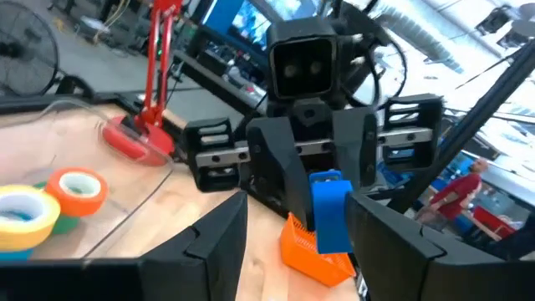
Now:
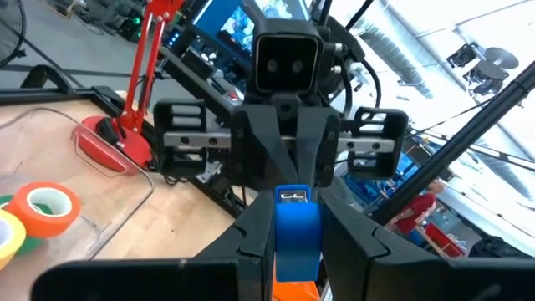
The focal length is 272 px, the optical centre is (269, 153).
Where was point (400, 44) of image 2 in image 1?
[421, 21]
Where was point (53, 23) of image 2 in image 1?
[83, 52]
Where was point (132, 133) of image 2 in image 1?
[154, 128]
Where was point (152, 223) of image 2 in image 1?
[179, 208]
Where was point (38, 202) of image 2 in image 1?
[71, 185]
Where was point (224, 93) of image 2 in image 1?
[241, 87]
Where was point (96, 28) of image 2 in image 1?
[120, 51]
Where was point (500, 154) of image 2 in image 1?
out of view
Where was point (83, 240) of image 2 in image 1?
[113, 220]
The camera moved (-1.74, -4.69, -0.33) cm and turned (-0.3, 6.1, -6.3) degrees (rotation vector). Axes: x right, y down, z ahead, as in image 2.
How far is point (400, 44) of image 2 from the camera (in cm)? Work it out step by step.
Same point in image 1: (421, 21)
Lens distortion: small
With the camera's turn undone = (421, 21) rotated by (0.3, -6.1, 6.3) degrees = (398, 41)
Shift in y = 41 − 44 = -3 px, too small to triangulate
Depth by eye ≈ 367.1 cm
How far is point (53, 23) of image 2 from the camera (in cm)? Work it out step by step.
Same point in image 1: (83, 52)
Lens distortion: small
With the camera's turn undone = (83, 52) rotated by (0.3, -6.1, 6.3) degrees = (50, 19)
Shift in y = 19 − 23 = -4 px, too small to triangulate
Depth by eye ≈ 301.8 cm
